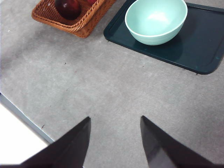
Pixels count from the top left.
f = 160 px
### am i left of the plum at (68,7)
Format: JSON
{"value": false}

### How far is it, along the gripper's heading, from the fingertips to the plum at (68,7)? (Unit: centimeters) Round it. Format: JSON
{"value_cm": 36}

